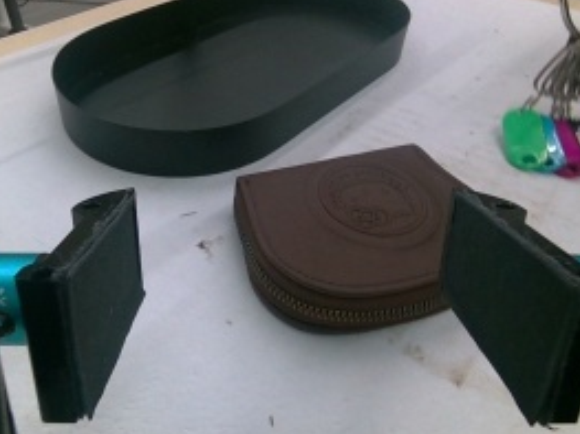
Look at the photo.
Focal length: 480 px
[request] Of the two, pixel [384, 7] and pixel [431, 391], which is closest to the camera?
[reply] pixel [431, 391]
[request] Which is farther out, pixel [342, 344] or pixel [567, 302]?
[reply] pixel [342, 344]
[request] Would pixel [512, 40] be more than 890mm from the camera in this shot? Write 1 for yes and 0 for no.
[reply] 0
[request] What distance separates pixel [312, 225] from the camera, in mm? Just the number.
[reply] 197
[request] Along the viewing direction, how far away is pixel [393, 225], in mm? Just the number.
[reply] 202
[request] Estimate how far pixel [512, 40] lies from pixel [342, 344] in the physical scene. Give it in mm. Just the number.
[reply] 363
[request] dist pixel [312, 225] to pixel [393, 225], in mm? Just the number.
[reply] 34
